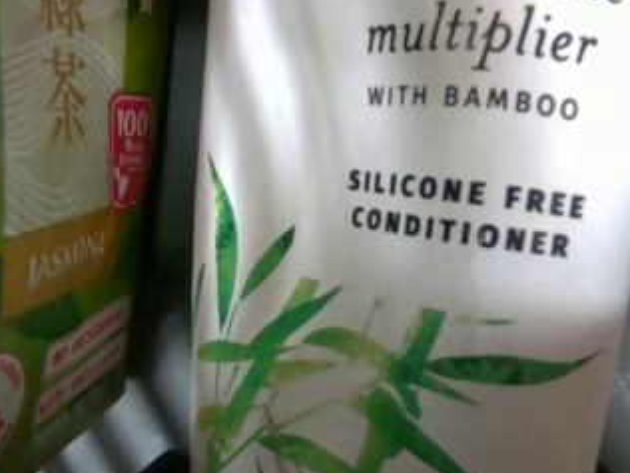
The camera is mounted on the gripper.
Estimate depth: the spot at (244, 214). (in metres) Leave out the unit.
0.070
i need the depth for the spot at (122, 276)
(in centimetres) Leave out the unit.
9.5
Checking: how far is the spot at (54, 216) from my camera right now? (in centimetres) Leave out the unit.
7.2
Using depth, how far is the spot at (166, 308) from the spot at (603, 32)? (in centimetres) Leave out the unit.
7.8
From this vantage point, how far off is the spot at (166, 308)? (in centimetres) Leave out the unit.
10.9
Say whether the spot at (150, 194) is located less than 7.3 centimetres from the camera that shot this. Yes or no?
no
